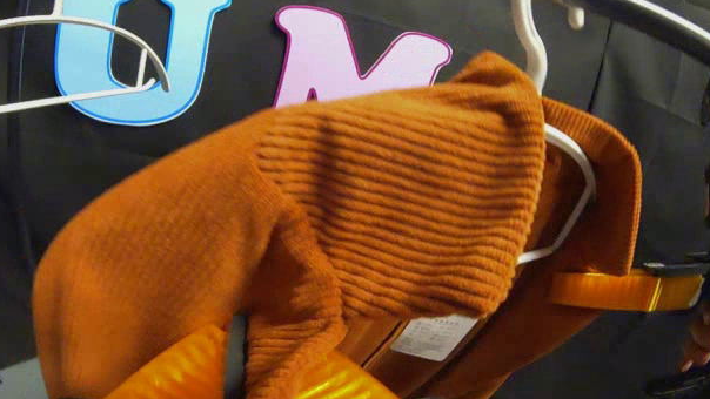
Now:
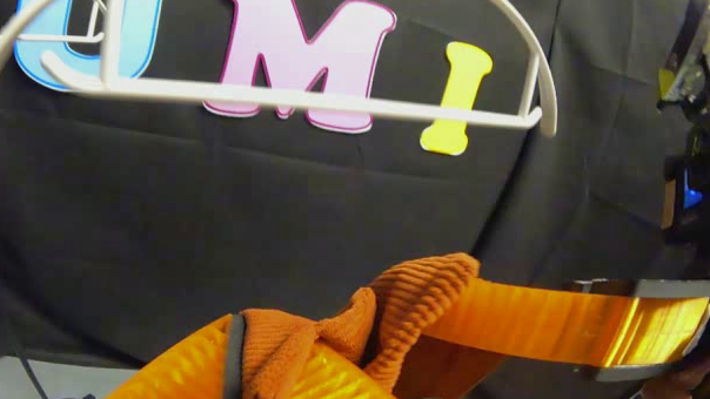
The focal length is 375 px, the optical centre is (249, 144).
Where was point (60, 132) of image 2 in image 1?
[107, 160]
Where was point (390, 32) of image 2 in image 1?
[445, 66]
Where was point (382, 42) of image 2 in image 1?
[436, 77]
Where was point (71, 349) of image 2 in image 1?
hidden
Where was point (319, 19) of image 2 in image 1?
[373, 52]
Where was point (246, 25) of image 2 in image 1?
[298, 58]
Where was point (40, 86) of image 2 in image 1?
[86, 116]
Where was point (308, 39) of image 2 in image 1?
[362, 73]
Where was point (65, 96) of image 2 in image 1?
[111, 127]
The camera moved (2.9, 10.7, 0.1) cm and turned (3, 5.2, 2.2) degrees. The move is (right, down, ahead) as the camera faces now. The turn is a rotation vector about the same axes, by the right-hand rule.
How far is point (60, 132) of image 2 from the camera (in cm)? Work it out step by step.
Same point in image 1: (107, 160)
Lens distortion: too large to triangulate
Estimated depth: about 64.8 cm
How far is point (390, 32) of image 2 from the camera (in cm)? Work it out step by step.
Same point in image 1: (445, 66)
Lens distortion: too large to triangulate
Estimated depth: about 71.7 cm
